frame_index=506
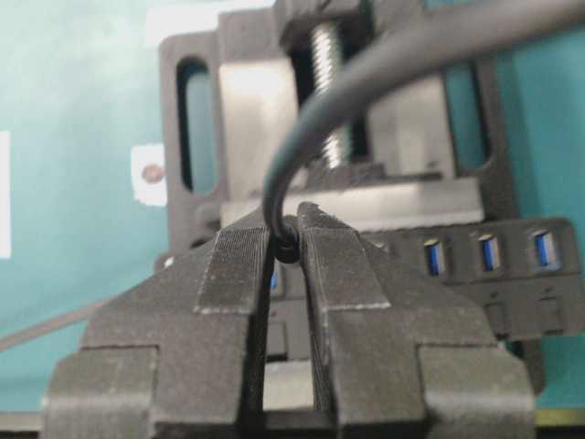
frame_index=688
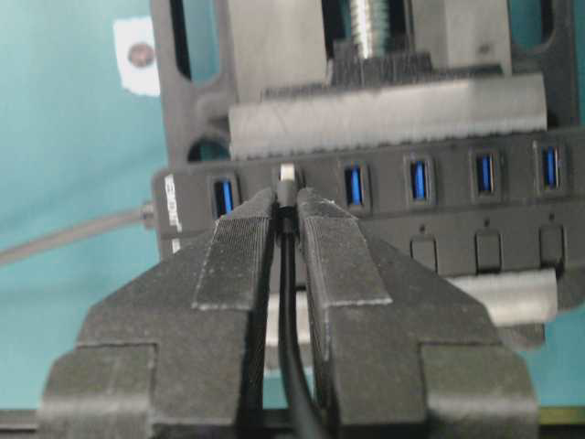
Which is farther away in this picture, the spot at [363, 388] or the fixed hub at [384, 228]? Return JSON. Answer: {"answer": "fixed hub at [384, 228]"}
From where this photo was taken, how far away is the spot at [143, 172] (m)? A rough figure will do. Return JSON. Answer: {"answer_m": 0.24}
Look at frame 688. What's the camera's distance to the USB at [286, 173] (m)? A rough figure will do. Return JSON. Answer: {"answer_m": 0.19}
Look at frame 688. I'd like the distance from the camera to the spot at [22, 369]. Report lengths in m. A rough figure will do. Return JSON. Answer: {"answer_m": 0.25}
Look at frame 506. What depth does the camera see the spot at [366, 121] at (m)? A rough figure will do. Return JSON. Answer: {"answer_m": 0.26}
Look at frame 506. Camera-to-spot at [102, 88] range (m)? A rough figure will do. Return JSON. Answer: {"answer_m": 0.30}
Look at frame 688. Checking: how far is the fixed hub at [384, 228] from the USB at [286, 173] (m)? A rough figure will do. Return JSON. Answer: {"answer_m": 0.04}
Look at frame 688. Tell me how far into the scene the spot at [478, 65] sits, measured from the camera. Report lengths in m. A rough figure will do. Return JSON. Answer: {"answer_m": 0.19}
